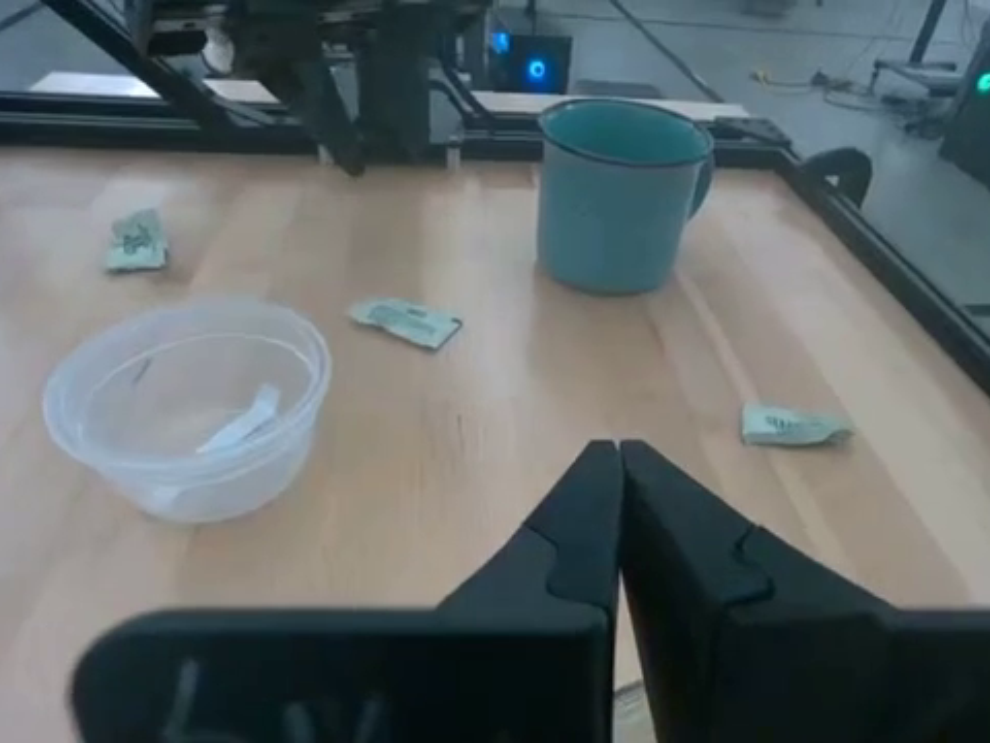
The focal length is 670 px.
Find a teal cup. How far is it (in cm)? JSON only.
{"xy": [603, 215], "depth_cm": 41.0}
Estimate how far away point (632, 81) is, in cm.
322.7
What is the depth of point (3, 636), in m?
0.237
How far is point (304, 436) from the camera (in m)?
0.284
